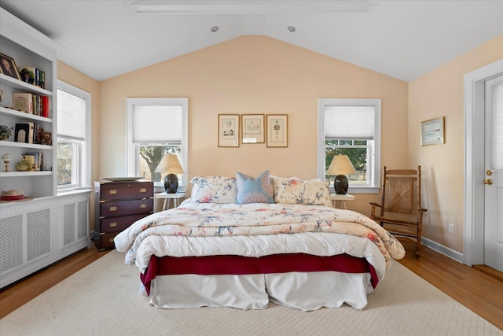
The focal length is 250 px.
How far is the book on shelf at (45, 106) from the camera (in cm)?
277.9
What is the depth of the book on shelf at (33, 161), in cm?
273.4
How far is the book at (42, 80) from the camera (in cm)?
276.8
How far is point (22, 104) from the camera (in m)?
2.588
